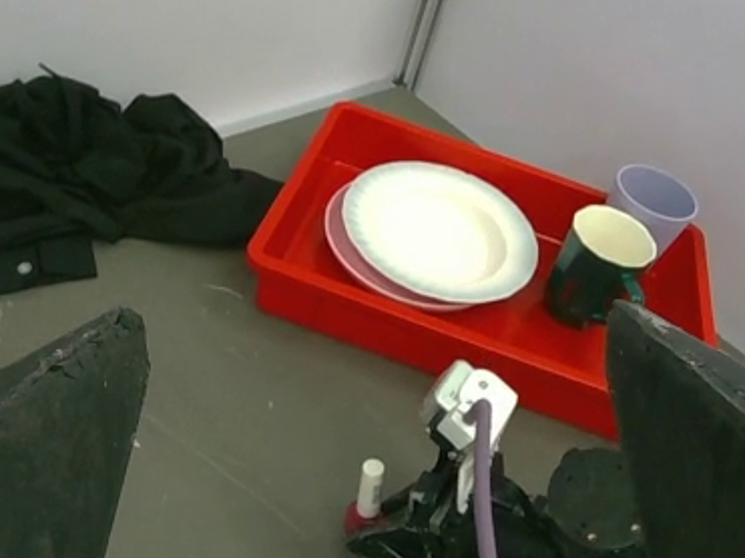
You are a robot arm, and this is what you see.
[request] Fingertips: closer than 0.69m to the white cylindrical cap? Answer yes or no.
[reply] yes
